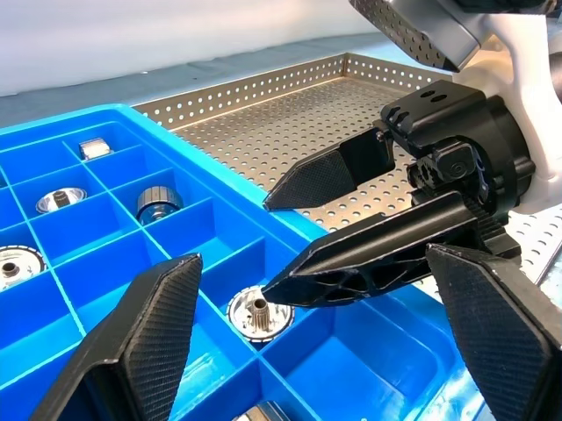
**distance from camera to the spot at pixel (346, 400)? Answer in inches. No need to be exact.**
7

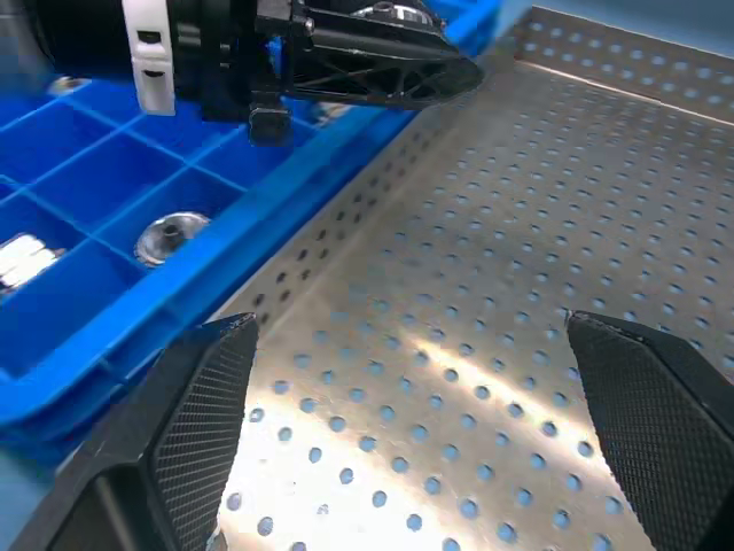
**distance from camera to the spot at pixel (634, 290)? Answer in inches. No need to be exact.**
11

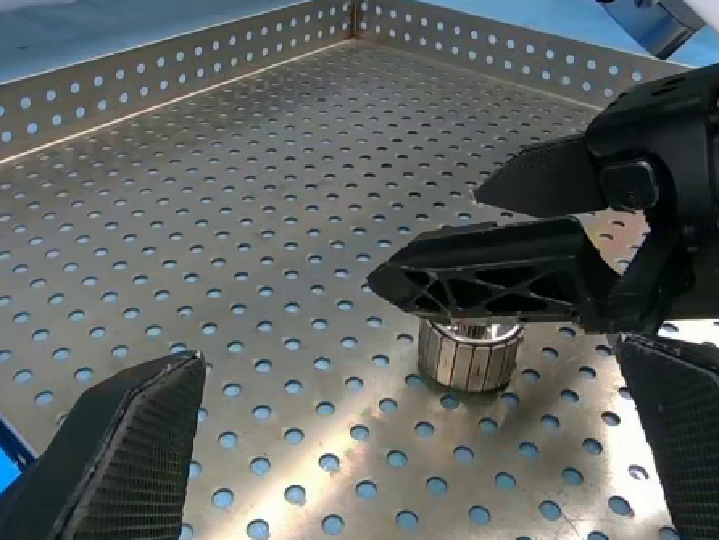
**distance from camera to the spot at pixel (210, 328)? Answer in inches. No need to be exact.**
10

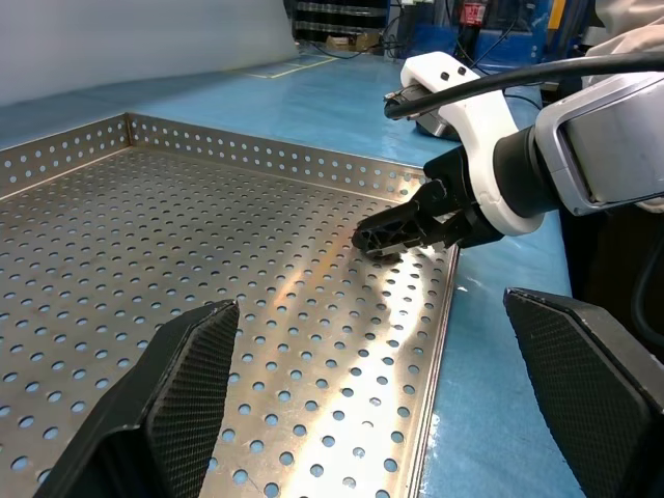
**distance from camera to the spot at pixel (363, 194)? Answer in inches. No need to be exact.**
16

